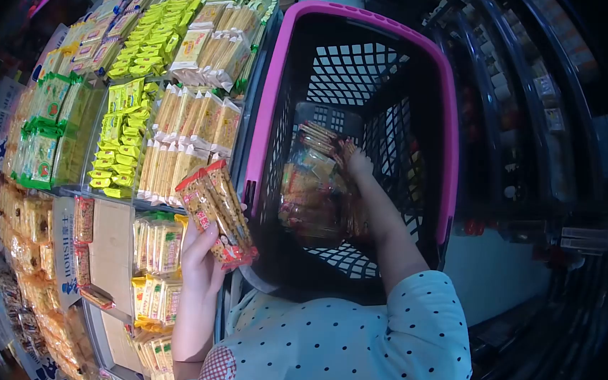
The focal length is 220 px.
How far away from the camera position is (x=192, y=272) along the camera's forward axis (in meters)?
0.211

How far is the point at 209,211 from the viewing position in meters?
0.218

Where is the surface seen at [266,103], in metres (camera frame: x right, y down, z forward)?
(-0.056, -0.132, 0.314)

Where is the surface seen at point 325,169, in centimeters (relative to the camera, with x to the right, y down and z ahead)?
(6.7, -6.4, 68.4)

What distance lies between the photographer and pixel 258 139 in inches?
12.14

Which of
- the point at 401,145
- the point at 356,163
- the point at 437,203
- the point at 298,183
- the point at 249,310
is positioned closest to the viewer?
the point at 249,310

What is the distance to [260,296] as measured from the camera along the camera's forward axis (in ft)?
1.181

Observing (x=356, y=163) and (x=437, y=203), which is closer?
(x=437, y=203)

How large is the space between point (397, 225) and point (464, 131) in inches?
26.16

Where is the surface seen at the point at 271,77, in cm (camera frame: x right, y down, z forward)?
(-4.9, -17.9, 31.4)

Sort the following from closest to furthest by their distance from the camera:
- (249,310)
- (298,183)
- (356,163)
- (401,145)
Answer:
(249,310) < (356,163) < (298,183) < (401,145)

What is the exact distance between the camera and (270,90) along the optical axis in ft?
1.030

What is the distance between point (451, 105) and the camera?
14.13 inches

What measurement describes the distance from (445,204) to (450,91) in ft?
0.793

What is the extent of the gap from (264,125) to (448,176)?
0.342 meters

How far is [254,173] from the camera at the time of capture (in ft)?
0.996

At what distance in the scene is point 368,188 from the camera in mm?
469

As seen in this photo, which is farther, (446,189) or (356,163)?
(356,163)

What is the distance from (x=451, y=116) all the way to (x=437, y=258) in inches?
11.17

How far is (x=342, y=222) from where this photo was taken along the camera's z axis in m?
0.603

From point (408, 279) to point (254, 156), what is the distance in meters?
0.262

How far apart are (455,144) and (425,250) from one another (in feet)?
0.717

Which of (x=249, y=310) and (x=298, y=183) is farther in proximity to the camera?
(x=298, y=183)
